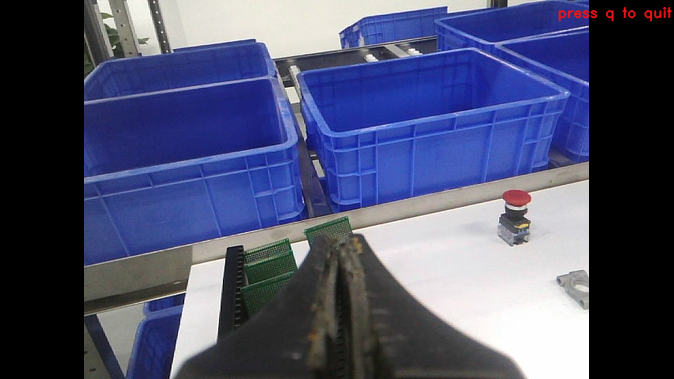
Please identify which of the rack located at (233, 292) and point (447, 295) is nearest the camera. Going with the rack located at (233, 292).
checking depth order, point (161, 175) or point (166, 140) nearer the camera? Closer: point (161, 175)
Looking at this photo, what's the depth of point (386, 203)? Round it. About 0.66 metres from the camera.
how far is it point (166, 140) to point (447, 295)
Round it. Approximately 0.65 metres.
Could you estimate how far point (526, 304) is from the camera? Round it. Looks like 0.47 metres.
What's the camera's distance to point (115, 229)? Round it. Roughly 0.58 metres.
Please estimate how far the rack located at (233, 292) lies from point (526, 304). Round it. I'd say 0.35 metres.
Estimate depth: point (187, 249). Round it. Point (187, 249) sits about 0.61 metres away.
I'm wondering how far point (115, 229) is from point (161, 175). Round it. Straight line: 0.12 metres.
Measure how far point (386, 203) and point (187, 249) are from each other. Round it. 0.33 metres
